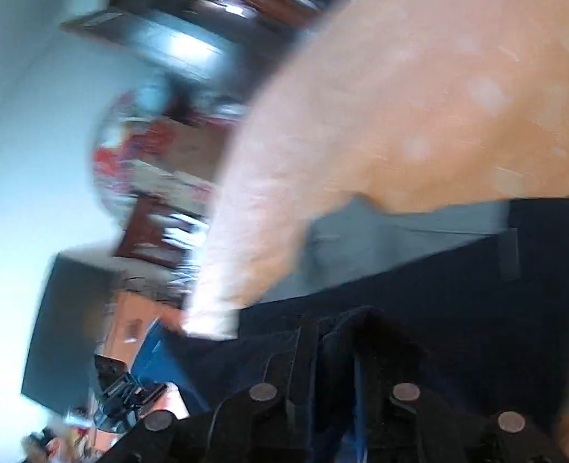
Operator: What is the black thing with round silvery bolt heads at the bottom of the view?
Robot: It looks like the robot's or hand-held device's own gripper.
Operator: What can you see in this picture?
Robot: Dark navy and grey cloth on a peach patterned cover, a black gripper at the bottom, and blurry clutter on the left.
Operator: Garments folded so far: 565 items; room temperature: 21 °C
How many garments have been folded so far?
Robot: 565 items
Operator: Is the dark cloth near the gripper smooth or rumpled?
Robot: Rumpled near the gripper
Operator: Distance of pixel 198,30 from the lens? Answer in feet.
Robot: 8.5
